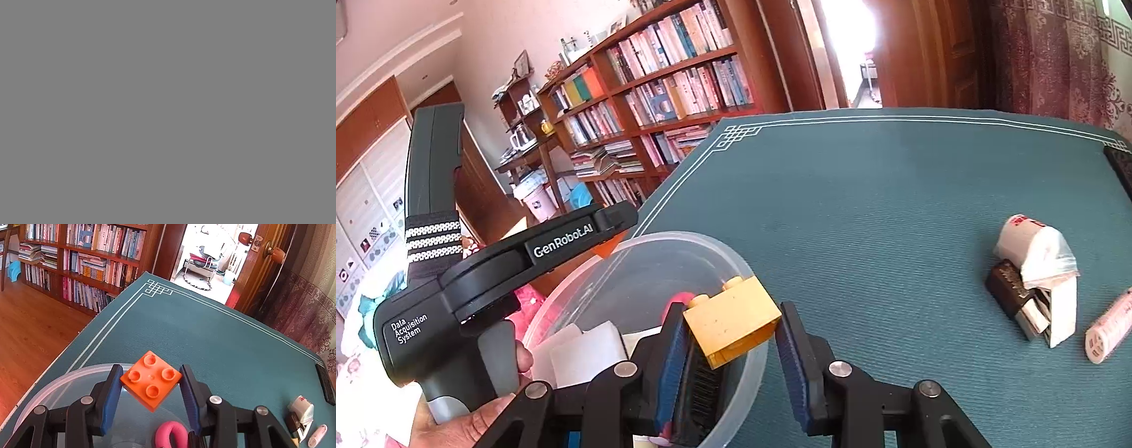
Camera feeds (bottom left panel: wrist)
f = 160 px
How wide is the orange four-stud brick at (151, 381) where the fingers would close on it? Give it in meters. Return JSON.
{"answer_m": 0.030}
Using depth, how far is the pink-handled brush at (175, 441) from the orange four-stud brick at (151, 381)? Give it in meters. Return JSON.
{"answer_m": 0.096}
What is the depth value of the orange four-stud brick at (151, 381)? Give it in meters. Return JSON.
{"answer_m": 0.101}
